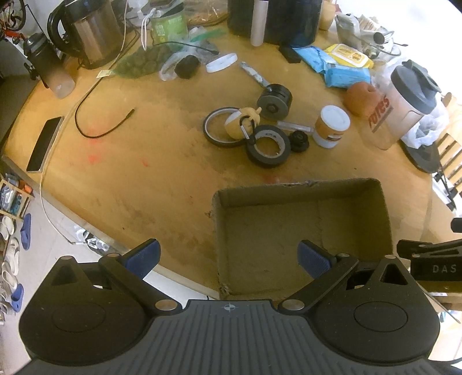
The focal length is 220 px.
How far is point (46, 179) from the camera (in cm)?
35.0
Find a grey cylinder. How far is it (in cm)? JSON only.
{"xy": [274, 101], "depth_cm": 33.6}
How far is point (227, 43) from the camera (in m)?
0.480
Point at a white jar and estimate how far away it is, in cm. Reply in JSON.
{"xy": [331, 125], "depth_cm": 30.5}
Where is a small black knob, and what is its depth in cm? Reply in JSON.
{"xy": [299, 140], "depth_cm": 33.9}
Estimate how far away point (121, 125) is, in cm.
38.7
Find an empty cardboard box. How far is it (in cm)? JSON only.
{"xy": [384, 208], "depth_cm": 23.7}
